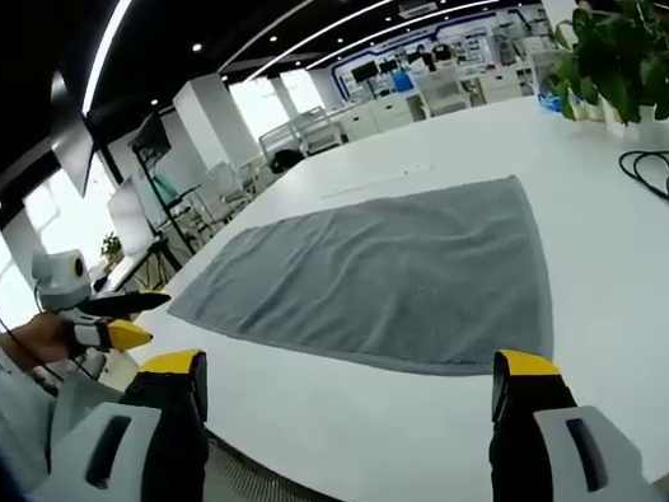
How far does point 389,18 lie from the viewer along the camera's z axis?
178.75 inches

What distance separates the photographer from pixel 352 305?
318mm

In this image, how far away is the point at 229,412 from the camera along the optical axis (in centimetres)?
25.2

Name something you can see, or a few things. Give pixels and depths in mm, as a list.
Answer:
- towel (391, 275): 331 mm

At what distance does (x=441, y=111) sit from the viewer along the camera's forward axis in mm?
2307

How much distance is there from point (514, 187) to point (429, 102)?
2558 millimetres

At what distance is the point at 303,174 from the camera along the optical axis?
1.061 meters

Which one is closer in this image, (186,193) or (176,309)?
(176,309)

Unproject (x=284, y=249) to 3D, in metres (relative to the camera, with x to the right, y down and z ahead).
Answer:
(-0.100, -0.002, 0.532)

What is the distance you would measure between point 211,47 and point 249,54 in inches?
49.93

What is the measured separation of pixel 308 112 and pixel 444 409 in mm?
3287

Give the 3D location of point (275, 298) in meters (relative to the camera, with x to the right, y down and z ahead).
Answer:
(-0.091, 0.073, 0.404)

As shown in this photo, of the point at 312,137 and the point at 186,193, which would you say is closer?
the point at 186,193

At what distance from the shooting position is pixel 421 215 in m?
0.409

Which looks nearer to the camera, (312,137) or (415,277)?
(415,277)

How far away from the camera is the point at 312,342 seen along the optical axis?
29.7cm

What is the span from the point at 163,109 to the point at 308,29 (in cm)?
333.0

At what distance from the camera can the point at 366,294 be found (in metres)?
0.323
